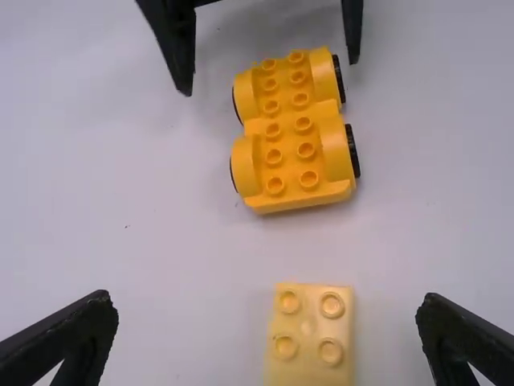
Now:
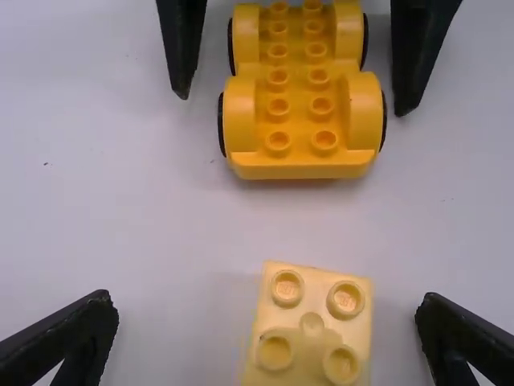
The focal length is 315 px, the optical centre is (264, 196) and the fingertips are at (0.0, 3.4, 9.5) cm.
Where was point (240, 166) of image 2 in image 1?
[251, 206]
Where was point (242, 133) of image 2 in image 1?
[249, 182]
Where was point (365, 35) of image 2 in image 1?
[337, 75]
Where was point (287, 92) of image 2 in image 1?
[281, 141]
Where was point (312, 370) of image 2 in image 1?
[310, 356]
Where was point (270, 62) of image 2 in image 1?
[267, 116]
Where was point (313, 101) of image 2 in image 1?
[299, 147]
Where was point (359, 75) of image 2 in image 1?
[329, 119]
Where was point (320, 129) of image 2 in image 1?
[305, 170]
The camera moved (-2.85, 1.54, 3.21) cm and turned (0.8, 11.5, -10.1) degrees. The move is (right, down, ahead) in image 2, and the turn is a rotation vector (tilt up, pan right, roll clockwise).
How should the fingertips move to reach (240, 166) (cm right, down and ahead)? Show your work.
Match in image 1: (251, 206)
Lens distortion: small
Corrected for the turn = (251, 206) rotated by (-0.8, -11.5, 10.1) degrees = (185, 203)
Shift in x = 185 - 240 = -55 px
Pixels from centre = 185 - 264 = -79 px
Depth = (focal length · move right - pixels from centre · move ahead) / shift = (315 · (-2.85) - (-79) · 3.21) / (-55) = (-897.75 - (-253.59)) / (-55) = -644.16 / (-55) = 11.7 cm
Right of the camera = (x - centre x) · depth / focal length = (240 - 264) · 11.7 / 315 = -0.9 cm
Down from the camera = (y - centre y) · depth / focal length = (166 - 196) · 11.7 / 315 = -1.1 cm
From the fingertips = (right, down, depth) - fingertips = (-0.9, -1.1, 11.7) - (0.0, 3.4, 9.5) = (-0.9, -4.5, 2.2) cm
Between the fingers? no
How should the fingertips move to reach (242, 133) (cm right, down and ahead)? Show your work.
Match in image 1: (249, 182)
Lens distortion: small
Corrected for the turn = (249, 182) rotated by (-0.8, -11.5, 10.1) degrees = (187, 178)
Shift in x = 187 - 242 = -55 px
Pixels from centre = 187 - 264 = -77 px
Depth = (focal length · move right - pixels from centre · move ahead) / shift = (315 · (-2.85) - (-77) · 3.21) / (-55) = (-897.75 - (-247.17)) / (-55) = -650.58 / (-55) = 11.8 cm
Right of the camera = (x - centre x) · depth / focal length = (242 - 264) · 11.8 / 315 = -0.8 cm
Down from the camera = (y - centre y) · depth / focal length = (133 - 196) · 11.8 / 315 = -2.4 cm
From the fingertips = (right, down, depth) - fingertips = (-0.8, -2.4, 11.8) - (0.0, 3.4, 9.5) = (-0.8, -5.8, 2.3) cm
Between the fingers? no
